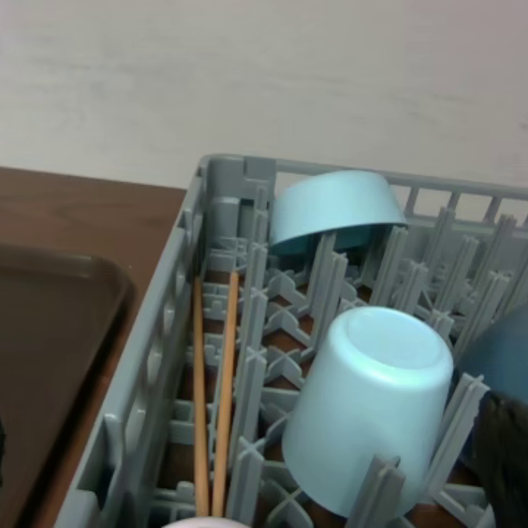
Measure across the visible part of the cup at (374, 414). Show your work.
True size ≈ 6.4 cm
Opposite edges: (299, 395), (437, 430)
Apparent size = √((437 - 299)² + (430 - 395)²) = 142 px
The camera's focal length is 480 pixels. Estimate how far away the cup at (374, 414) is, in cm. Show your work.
Distance = focal length × true size / apparent size = 480 × 6.4 / 142 = 21.6 cm
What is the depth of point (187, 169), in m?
0.611
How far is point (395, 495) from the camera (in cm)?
18.8
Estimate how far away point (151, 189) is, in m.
0.615
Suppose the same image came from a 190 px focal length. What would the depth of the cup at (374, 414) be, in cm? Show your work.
Distance = focal length × true size / apparent size = 190 × 6.4 / 142 = 8.6 cm
